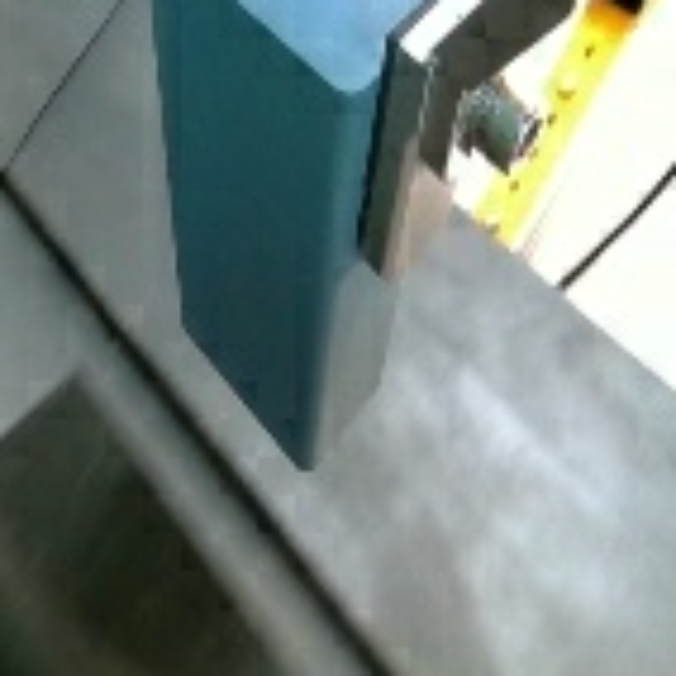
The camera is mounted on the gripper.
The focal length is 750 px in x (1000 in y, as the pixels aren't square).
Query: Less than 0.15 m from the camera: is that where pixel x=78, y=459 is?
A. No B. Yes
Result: A
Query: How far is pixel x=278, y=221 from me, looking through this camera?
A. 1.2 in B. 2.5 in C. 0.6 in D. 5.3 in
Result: D
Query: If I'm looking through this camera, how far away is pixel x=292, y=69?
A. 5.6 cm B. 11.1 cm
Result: B
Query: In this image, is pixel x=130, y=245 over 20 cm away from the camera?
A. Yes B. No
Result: A
